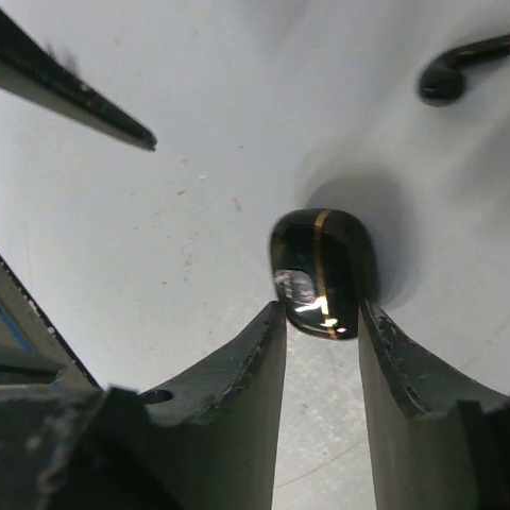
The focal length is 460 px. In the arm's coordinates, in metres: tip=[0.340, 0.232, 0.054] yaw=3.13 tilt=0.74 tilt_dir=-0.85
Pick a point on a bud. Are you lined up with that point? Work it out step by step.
Bud: pixel (448, 77)
Spot straight below the gripper: (355, 284)
Gap right in the image: about 0.027 m
Gap up in the image: about 0.071 m
Image right, in the arm's axes = (cos(yaw), sin(yaw)) = (cos(3.13), sin(3.13)) = (-1.000, 0.012)
Image up, in the arm's axes = (-sin(yaw), cos(yaw)) = (-0.012, -1.000)
Move = gap right * image right + gap up * image up = 0.027 * (-1.000, 0.012) + 0.071 * (-0.012, -1.000) = (-0.028, -0.071) m
New position = tip + move = (0.340, 0.232) + (-0.028, -0.071) = (0.312, 0.161) m
Distance to move = sqrt((-0.028)^2 + (-0.071)^2) = 0.076 m
Lined up (within 0.02 m)? 0.076 >= 0.02, so no
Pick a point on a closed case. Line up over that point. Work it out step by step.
Closed case: pixel (324, 255)
Spot straight below the gripper: (355, 284)
Gap right in the image: about -0.010 m
Gap up in the image: about 0.011 m
Image right, in the arm's axes = (cos(yaw), sin(yaw)) = (cos(3.13), sin(3.13)) = (-1.000, 0.012)
Image up, in the arm's axes = (-sin(yaw), cos(yaw)) = (-0.012, -1.000)
Move = gap right * image right + gap up * image up = -0.010 * (-1.000, 0.012) + 0.011 * (-0.012, -1.000) = (0.010, -0.011) m
New position = tip + move = (0.340, 0.232) + (0.010, -0.011) = (0.350, 0.221) m
Distance to move = sqrt(0.010^2 + (-0.011)^2) = 0.015 m
Lined up already (within 0.02 m)? 0.015 < 0.02, so yes
